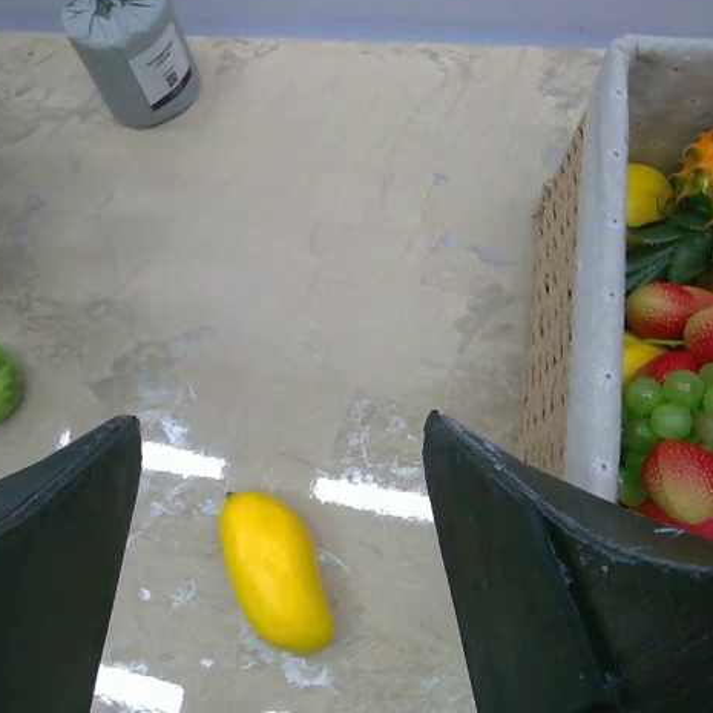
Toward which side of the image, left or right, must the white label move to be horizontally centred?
right
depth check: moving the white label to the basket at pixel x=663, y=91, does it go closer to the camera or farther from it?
closer
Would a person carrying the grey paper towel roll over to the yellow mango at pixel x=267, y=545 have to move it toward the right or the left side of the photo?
right
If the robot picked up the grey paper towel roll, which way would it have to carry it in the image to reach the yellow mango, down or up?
down
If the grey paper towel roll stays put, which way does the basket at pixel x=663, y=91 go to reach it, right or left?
left
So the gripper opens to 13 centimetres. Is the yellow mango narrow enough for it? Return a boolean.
true
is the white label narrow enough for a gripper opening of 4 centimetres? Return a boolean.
false
